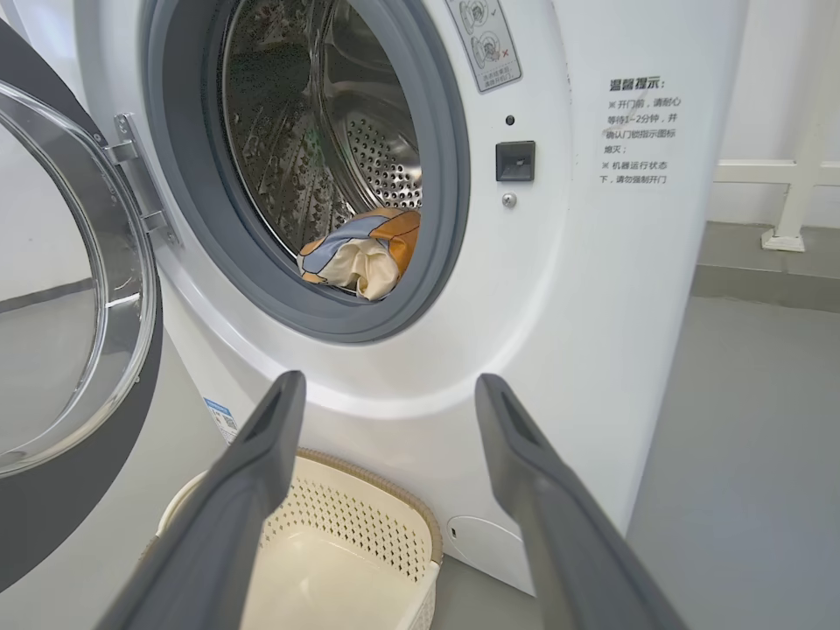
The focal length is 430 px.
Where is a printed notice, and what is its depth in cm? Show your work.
Position in the image: (492, 59)
Opposite edges: (463, 47), (509, 30)
Span in pixels = √((509 - 463)² + (47 - 30)²) = 49 px
Real span ≈ 2.3 cm
Distance from the camera = focal length × real span / span in pixels = 430 × 2.3 / 49 = 20.2 cm
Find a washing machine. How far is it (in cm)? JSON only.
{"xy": [223, 123], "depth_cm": 42.3}
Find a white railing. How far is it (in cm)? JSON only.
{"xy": [802, 171], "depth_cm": 69.1}
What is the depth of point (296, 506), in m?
0.521
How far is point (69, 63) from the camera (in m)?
0.374
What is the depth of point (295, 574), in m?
0.501
